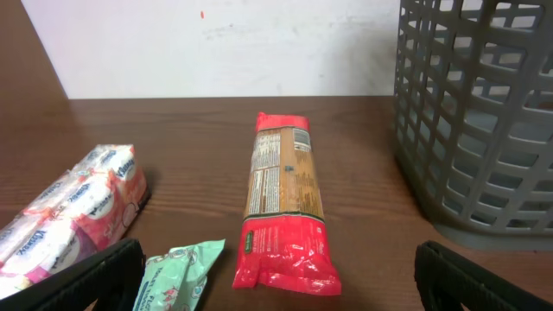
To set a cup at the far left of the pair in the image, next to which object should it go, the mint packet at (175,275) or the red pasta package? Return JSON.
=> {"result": "the mint packet"}
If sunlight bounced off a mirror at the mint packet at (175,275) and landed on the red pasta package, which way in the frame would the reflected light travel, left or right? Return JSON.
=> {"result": "right"}
